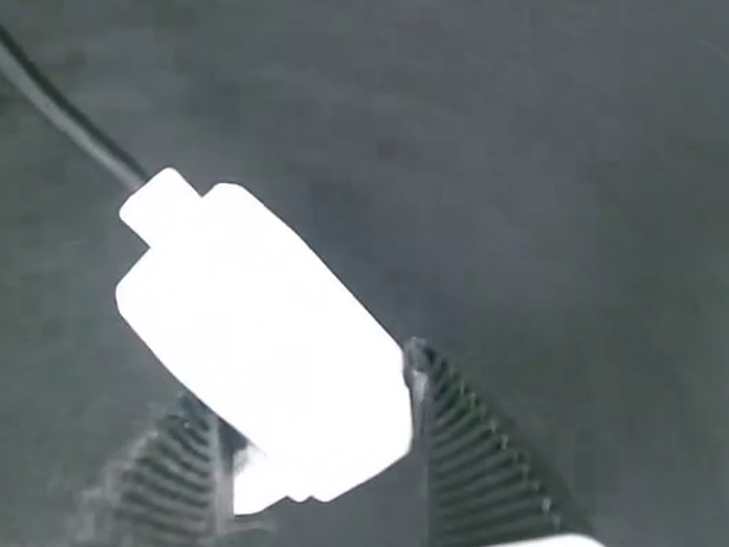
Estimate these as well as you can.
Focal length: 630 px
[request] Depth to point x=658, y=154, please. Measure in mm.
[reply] Roughly 149 mm from the viewpoint.
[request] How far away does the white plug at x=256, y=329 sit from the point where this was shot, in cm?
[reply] Close to 12 cm.
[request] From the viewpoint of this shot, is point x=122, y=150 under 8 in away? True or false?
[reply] true
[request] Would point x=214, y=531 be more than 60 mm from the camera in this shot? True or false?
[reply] true
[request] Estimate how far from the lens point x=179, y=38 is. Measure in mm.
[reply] Somewhere near 125 mm.
